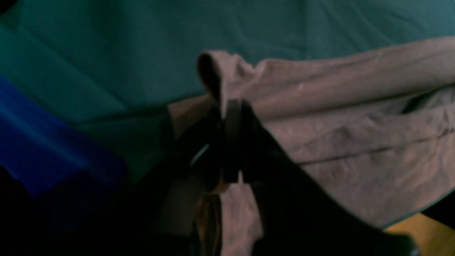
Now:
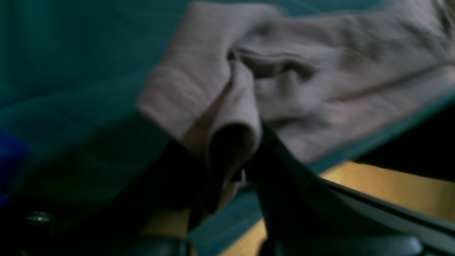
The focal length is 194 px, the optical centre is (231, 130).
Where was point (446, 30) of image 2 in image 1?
out of view
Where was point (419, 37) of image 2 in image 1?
out of view
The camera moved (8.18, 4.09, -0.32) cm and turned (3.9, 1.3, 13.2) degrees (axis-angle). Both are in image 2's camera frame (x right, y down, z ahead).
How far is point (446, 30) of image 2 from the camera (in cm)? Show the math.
Same point in image 1: out of view, so can't triangulate
Depth ≈ 24.6 cm
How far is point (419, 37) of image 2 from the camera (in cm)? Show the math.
Same point in image 1: out of view, so can't triangulate
Depth ≈ 22.6 cm
